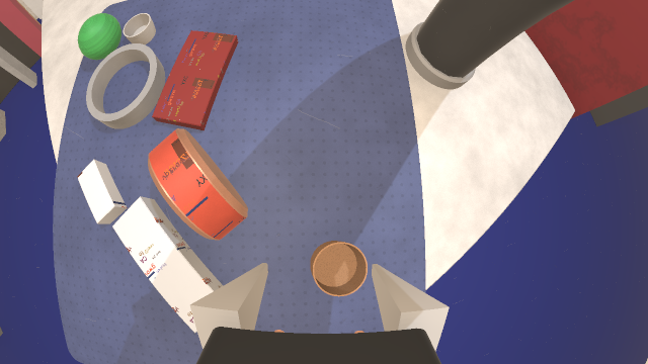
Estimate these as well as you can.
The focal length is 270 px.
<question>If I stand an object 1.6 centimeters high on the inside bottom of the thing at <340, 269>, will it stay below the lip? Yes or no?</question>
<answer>yes</answer>
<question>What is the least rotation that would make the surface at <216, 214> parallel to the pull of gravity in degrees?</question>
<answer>40</answer>
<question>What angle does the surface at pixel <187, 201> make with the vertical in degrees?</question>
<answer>67</answer>
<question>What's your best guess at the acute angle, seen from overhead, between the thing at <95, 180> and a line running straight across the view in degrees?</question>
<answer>52</answer>
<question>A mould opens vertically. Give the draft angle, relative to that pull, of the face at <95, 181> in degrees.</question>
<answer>89</answer>
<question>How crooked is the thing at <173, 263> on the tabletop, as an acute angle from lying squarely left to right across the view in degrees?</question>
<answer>47</answer>
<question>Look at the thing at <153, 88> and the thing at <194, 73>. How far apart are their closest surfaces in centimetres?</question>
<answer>0.8</answer>
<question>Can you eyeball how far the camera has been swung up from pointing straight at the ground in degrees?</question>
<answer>12</answer>
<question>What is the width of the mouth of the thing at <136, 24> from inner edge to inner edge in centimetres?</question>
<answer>3.4</answer>
